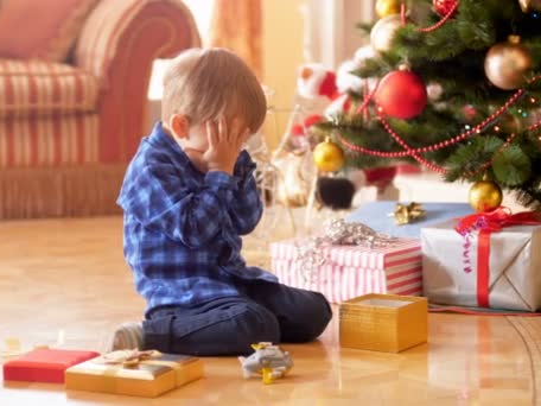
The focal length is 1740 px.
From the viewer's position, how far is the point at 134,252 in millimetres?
2810

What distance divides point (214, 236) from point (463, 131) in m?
1.08

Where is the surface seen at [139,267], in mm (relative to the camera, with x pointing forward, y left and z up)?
(2802, 212, -105)

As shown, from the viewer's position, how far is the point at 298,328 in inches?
112

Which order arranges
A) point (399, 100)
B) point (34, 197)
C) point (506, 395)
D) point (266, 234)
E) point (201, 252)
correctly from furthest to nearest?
point (34, 197) → point (266, 234) → point (399, 100) → point (201, 252) → point (506, 395)

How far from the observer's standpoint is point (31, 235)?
4.89 metres

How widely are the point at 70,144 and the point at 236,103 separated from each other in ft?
9.60

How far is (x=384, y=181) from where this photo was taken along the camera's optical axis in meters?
4.86

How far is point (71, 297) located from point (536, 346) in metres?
1.06

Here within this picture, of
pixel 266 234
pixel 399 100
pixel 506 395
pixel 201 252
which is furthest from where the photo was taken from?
pixel 266 234

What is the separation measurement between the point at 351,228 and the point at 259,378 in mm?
1026

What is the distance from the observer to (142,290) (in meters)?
2.82

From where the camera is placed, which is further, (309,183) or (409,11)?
(309,183)

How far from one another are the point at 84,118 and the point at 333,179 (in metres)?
1.14

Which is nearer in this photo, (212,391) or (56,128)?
(212,391)

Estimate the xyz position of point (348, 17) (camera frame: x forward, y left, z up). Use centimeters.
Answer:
(688, -31, 74)

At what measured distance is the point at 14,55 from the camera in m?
6.11

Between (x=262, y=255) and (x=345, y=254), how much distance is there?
2.99 ft

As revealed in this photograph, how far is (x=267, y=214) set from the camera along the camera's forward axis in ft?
15.6

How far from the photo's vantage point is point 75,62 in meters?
5.97

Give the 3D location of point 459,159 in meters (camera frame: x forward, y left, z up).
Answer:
(3.50, -0.38, 0.09)

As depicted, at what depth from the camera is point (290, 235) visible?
4.77 metres
